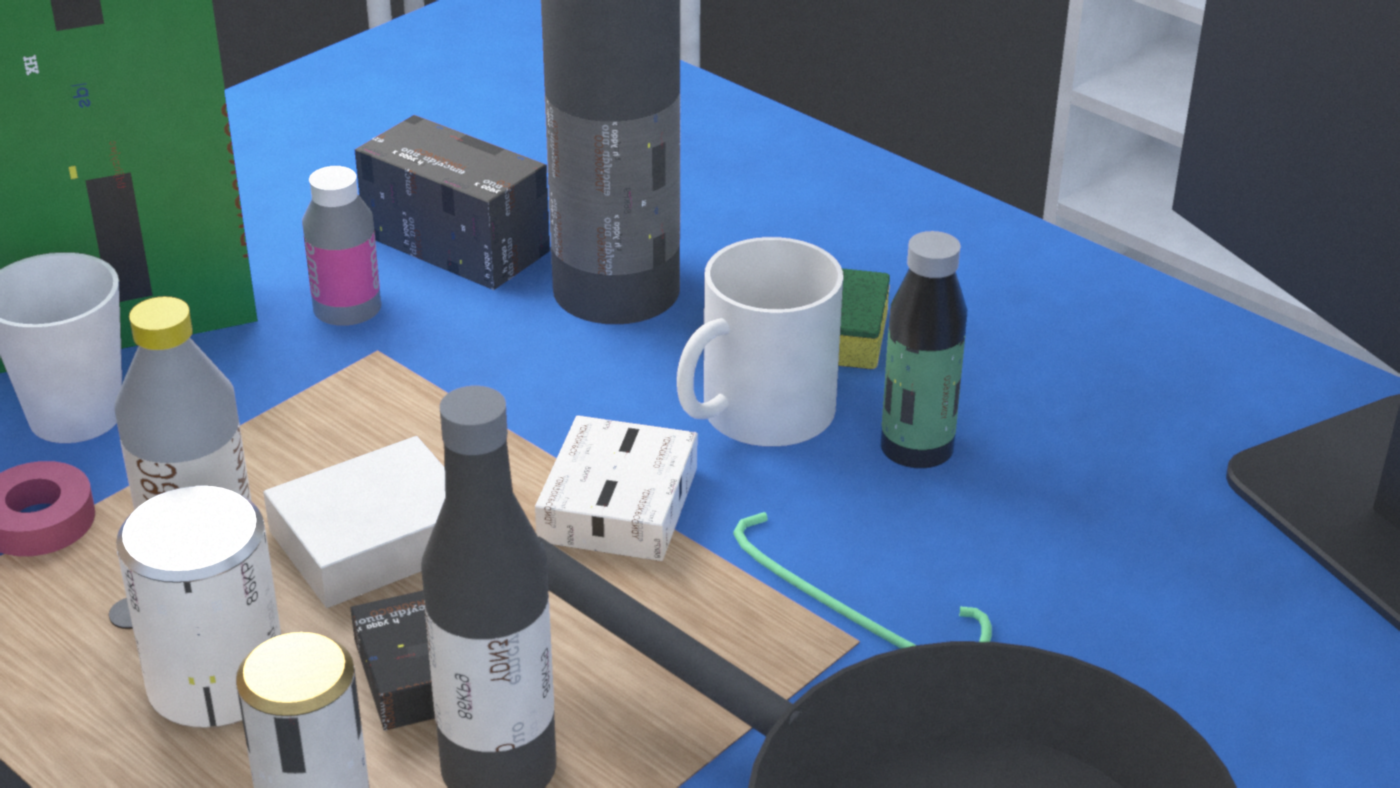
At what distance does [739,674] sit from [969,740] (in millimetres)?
130

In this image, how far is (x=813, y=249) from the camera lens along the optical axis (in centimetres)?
129.5

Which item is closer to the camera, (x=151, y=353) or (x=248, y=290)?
(x=151, y=353)

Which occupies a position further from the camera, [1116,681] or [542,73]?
[542,73]

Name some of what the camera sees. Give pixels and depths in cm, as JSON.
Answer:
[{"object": "cup", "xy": [65, 354], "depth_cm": 124.6}]

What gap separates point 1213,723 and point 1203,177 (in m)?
0.39

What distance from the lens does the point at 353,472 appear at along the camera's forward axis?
1.22 m

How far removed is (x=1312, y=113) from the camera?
4.015 feet

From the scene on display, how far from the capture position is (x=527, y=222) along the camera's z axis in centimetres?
143.9

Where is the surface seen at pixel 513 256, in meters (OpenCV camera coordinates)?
(-0.129, -0.095, 1.440)

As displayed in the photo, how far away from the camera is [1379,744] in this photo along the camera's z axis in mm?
1093

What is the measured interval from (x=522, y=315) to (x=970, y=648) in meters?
0.46

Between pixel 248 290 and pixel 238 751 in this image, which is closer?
pixel 238 751

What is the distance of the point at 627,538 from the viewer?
1200 millimetres

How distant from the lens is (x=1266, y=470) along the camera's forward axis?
1.26 metres

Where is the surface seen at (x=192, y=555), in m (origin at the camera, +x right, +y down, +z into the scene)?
(-0.253, 0.081, 1.039)

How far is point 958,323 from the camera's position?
1.22 meters

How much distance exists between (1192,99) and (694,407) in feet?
1.23
